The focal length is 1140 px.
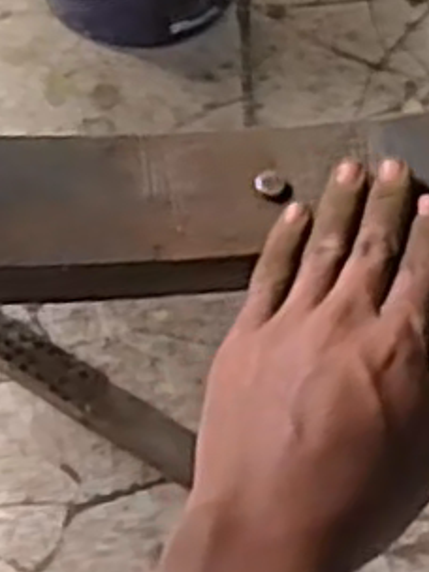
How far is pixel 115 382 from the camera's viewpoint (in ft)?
2.35

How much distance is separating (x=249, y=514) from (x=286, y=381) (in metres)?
0.06

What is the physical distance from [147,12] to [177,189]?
1.063ft

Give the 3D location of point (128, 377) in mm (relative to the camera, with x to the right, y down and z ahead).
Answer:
(-53, 57, 721)

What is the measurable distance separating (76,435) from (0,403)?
5.1 cm

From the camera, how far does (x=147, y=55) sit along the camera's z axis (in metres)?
0.81

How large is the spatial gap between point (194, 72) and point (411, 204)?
0.36m

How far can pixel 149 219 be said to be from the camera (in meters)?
0.49

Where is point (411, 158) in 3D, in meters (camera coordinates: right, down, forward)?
(0.087, -0.056, 0.500)

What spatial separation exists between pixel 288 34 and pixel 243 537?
1.752ft

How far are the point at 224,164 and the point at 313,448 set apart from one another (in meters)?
0.16

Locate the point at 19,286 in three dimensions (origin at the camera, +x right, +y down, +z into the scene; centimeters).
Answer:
(-8.2, 0.0, 49.2)

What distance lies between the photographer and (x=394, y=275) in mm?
447

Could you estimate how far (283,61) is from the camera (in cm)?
81.7

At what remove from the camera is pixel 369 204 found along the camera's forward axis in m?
0.47

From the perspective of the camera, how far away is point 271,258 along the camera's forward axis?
0.47 meters

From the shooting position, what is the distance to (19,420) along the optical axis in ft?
2.33

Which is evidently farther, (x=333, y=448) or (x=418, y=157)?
(x=418, y=157)

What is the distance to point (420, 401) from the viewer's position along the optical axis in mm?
415
